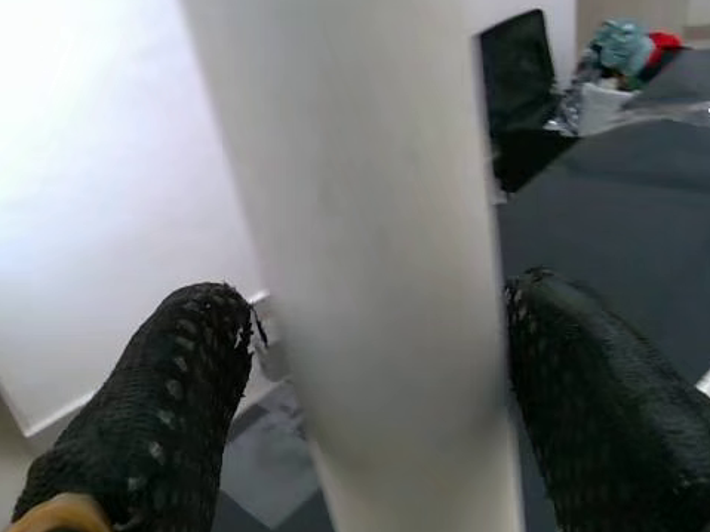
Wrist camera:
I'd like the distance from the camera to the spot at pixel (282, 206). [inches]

About 3.1 in

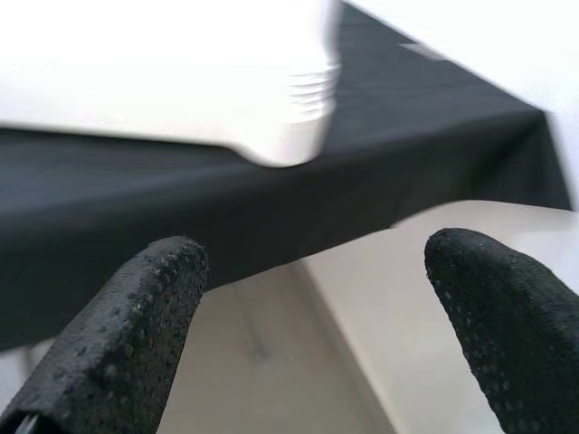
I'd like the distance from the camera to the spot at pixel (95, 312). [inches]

About 2.5 in

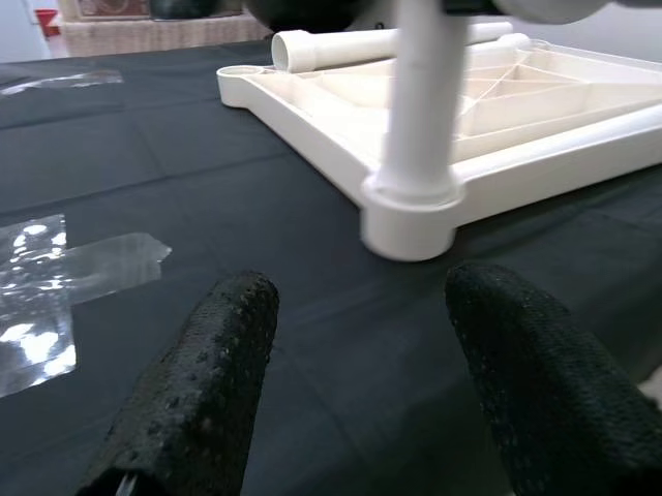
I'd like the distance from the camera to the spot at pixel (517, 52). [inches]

About 21.9 in

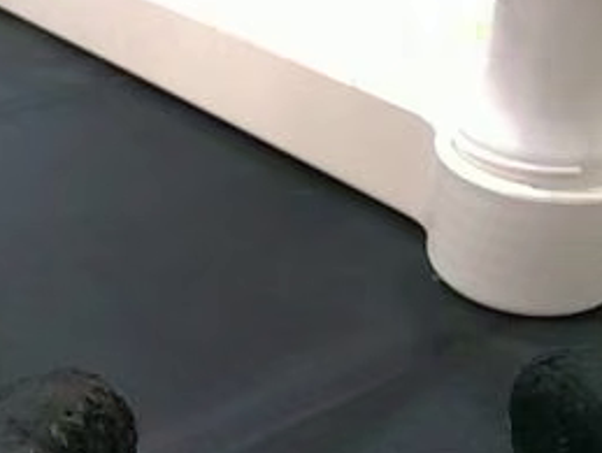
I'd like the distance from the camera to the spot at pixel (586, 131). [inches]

About 9.1 in

